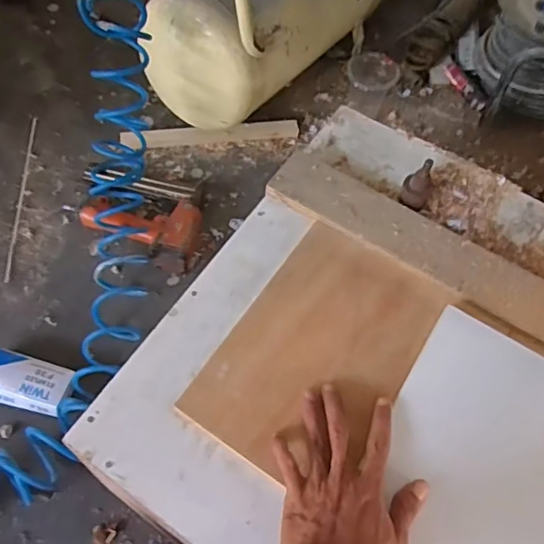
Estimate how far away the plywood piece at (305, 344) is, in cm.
59.7
